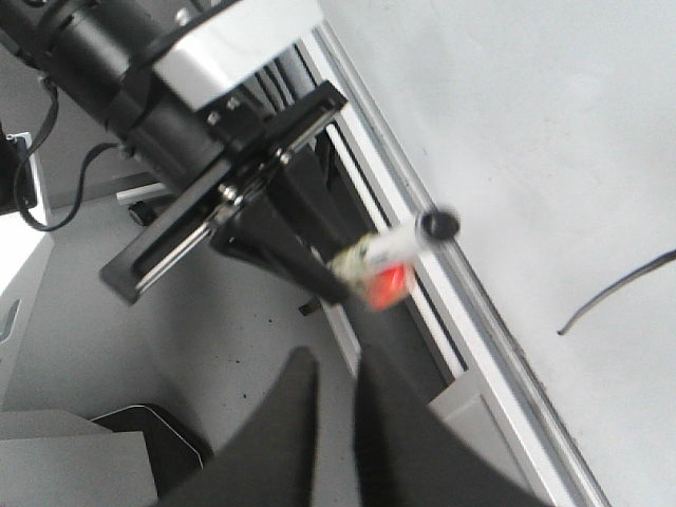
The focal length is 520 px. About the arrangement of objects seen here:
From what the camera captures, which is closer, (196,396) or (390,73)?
(390,73)

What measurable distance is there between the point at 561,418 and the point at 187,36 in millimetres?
281

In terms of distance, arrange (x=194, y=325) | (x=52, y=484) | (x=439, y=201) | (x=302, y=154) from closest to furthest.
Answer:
(x=302, y=154)
(x=439, y=201)
(x=52, y=484)
(x=194, y=325)

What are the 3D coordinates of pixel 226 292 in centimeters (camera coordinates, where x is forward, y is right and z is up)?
(124.8, -27.9, -11.9)

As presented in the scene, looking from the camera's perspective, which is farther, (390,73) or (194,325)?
(194,325)

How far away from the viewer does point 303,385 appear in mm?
91

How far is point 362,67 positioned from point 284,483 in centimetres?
40.0

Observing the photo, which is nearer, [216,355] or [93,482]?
[93,482]

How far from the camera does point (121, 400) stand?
1.084 metres

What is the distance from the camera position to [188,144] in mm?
228

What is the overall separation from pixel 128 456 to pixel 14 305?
45.5 centimetres

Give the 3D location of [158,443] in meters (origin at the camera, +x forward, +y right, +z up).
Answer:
(0.909, -0.319, -0.349)

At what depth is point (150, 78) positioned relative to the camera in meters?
0.216

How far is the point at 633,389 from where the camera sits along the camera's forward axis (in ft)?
0.803

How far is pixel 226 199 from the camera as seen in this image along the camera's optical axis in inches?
9.10

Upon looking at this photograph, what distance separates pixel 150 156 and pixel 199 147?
0.085 feet

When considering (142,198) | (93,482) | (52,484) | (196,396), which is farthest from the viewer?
(142,198)

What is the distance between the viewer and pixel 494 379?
1.202 feet

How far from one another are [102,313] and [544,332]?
111.6cm

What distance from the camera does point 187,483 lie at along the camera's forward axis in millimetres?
64

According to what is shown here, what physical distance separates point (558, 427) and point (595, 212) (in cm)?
14.3

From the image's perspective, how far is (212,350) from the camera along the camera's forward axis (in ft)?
3.841

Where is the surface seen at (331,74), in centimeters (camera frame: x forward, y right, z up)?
(50.5, -1.1, 16.4)
